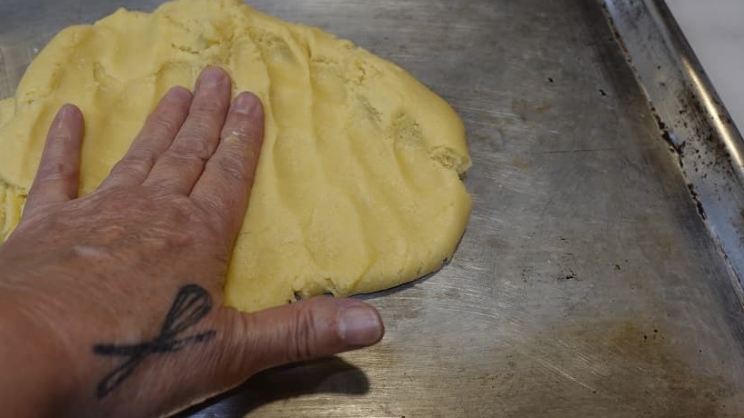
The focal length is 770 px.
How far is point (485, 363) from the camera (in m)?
0.325
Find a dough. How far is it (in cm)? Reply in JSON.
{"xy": [314, 154], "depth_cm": 35.6}
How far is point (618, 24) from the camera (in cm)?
44.4
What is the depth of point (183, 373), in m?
0.269
